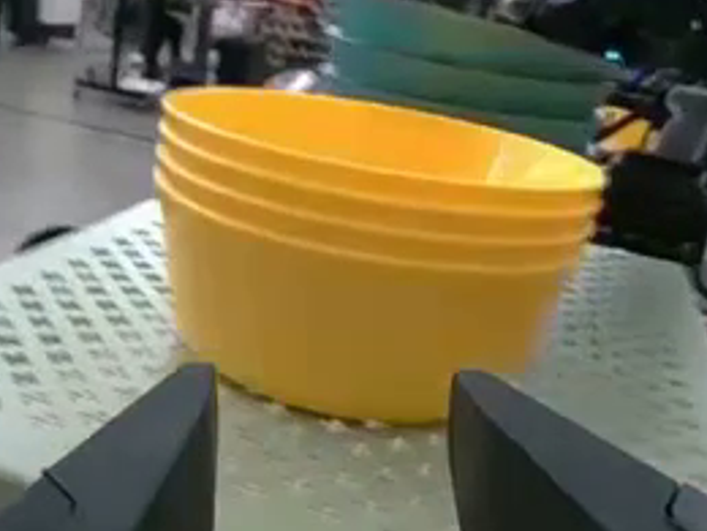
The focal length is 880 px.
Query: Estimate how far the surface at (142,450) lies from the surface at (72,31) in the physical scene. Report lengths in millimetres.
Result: Around 5641 mm, point to point.
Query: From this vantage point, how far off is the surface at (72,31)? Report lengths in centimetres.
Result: 525.3 cm from the camera.
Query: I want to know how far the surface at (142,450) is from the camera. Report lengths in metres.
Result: Estimated at 0.078 m.
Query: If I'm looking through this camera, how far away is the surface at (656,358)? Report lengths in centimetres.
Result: Close to 28.8 cm.
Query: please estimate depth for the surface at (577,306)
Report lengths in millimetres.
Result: Depth: 323 mm.
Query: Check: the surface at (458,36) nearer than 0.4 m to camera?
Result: yep
